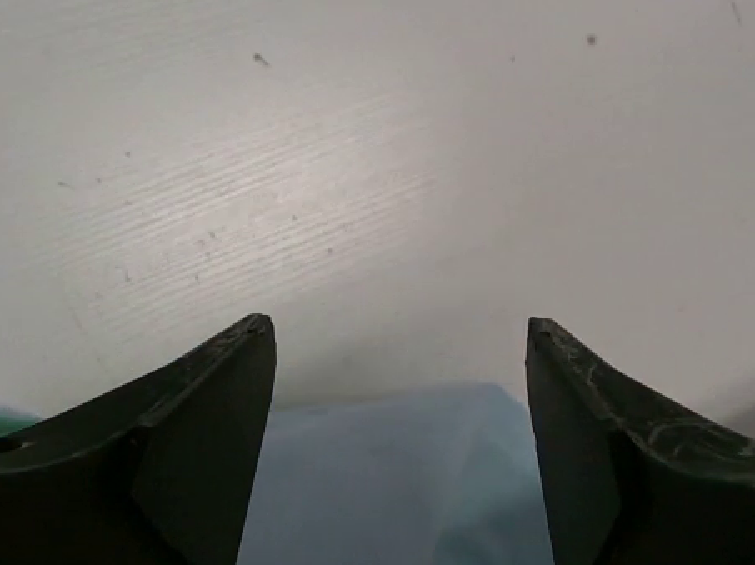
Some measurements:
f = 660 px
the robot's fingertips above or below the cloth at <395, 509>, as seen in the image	above
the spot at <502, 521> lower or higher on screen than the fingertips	lower
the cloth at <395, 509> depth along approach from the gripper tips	3.9 cm
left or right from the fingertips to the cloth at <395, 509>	left
